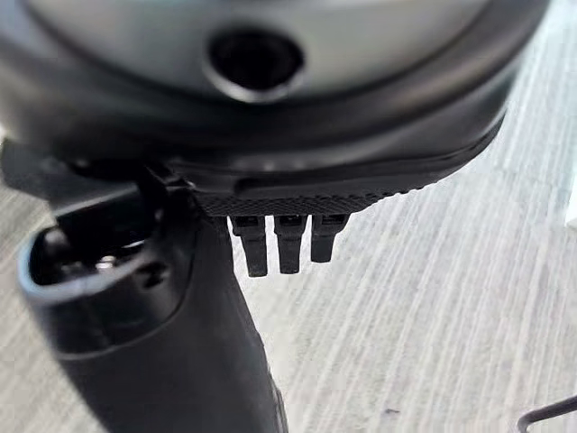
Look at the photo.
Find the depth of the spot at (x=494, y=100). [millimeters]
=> Somewhere near 64 millimeters.
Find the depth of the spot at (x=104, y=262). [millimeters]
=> Somewhere near 48 millimeters.
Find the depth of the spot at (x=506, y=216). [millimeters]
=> Somewhere near 596 millimeters.
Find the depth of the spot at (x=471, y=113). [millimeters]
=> Somewhere near 55 millimeters.
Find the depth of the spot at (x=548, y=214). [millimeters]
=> Somewhere near 582 millimeters.
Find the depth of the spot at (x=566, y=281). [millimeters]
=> Somewhere near 532 millimeters.
